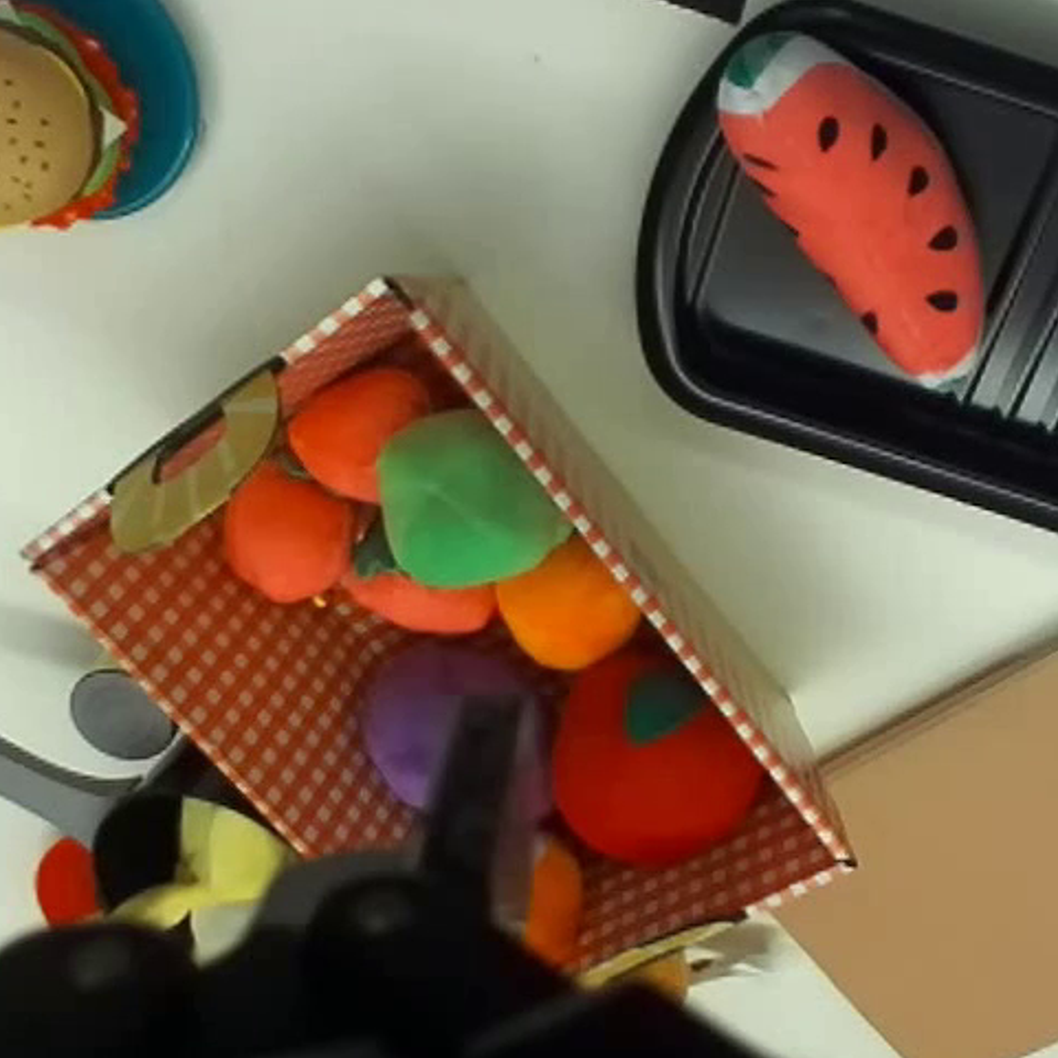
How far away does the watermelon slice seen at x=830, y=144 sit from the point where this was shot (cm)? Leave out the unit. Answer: 49.3
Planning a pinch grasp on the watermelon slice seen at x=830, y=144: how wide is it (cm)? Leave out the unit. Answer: 5.5
